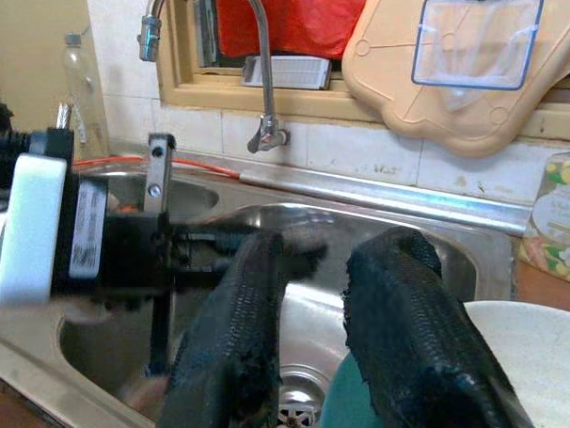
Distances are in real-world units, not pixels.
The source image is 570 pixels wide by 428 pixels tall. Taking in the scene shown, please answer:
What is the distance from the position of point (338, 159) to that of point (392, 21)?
21.3 cm

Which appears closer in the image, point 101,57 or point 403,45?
point 403,45

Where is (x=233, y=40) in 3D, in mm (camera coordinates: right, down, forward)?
(-88, -298, 646)

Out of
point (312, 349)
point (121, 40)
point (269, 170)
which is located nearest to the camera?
point (312, 349)

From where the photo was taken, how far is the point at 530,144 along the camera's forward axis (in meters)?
0.468

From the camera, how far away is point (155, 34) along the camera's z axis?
0.511 meters

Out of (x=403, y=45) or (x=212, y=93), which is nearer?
(x=403, y=45)

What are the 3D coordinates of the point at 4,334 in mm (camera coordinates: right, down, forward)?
(-217, 93, 296)

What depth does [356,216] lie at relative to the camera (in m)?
0.526

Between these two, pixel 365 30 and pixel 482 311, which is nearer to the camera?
pixel 482 311

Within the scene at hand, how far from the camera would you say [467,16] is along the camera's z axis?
429mm

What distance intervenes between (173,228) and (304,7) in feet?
1.790

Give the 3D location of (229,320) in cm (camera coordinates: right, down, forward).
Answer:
(-0.9, 1.8, 6.4)

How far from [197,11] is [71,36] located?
28.8cm

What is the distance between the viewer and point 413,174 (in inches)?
21.91

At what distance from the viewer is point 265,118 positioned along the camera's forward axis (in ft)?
1.938

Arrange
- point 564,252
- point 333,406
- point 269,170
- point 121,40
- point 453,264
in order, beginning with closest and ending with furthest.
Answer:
point 333,406 < point 564,252 < point 453,264 < point 269,170 < point 121,40

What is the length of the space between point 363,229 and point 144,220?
40.3 cm

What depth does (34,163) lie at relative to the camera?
109 mm

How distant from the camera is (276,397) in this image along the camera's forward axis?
63 millimetres

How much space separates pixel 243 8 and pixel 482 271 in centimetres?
52.2

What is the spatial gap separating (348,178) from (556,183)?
0.291m

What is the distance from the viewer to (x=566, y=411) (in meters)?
0.194
